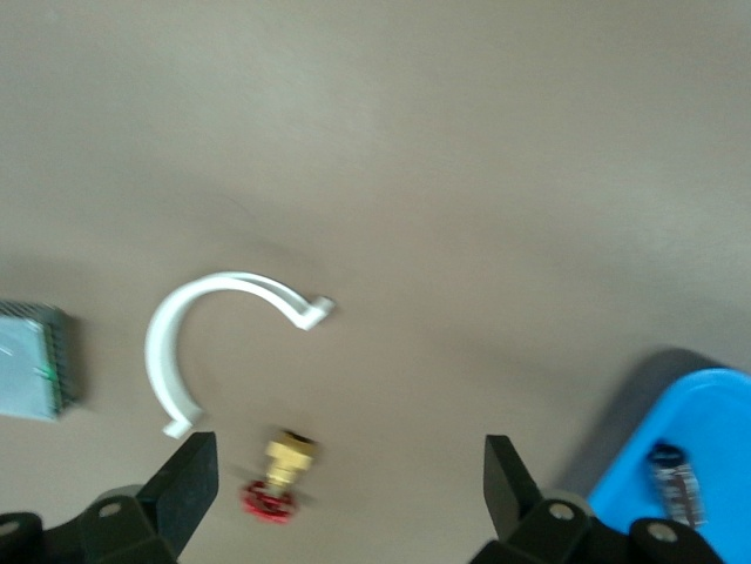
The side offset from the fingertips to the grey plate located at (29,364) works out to 30.0 cm to the left.
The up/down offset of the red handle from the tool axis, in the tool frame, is 15.7 cm down.
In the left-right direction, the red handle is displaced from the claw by 9.1 cm to the left.
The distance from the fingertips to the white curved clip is 30.0 cm.
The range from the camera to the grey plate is 39.9 cm.
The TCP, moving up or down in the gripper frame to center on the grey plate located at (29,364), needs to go 2.7 cm down.
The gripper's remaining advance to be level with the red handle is 23.7 cm.
